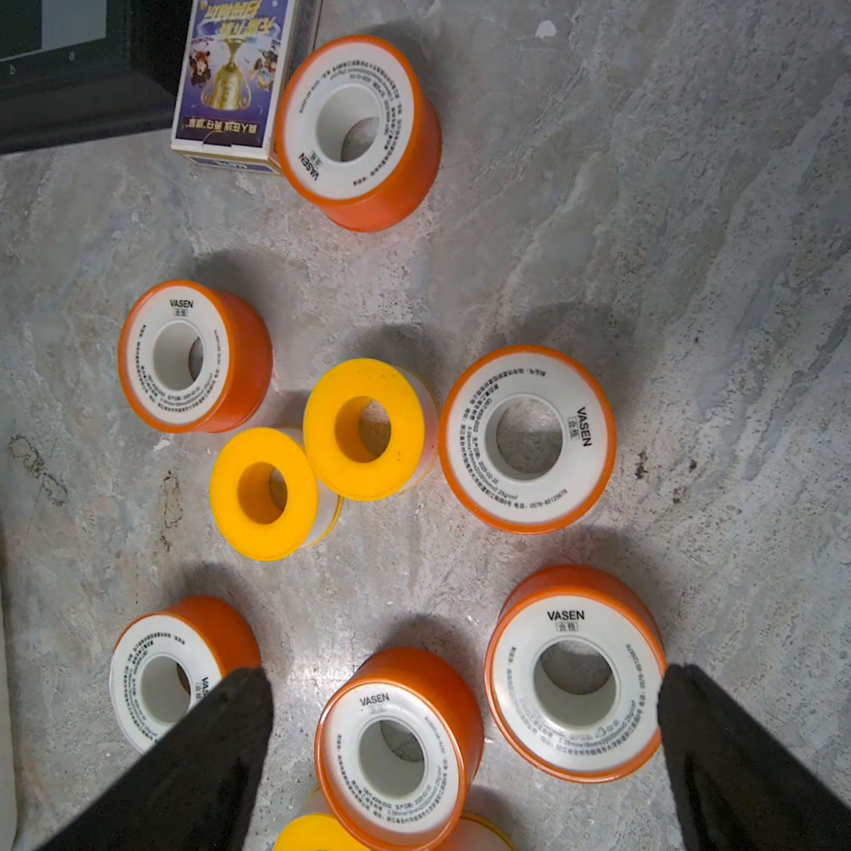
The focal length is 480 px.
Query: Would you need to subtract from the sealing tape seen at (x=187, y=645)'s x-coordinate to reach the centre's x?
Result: no
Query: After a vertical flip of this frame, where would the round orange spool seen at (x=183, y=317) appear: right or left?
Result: left
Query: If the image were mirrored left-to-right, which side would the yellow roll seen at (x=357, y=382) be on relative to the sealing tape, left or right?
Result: left
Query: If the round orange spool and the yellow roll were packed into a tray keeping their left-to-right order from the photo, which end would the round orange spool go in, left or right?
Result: left
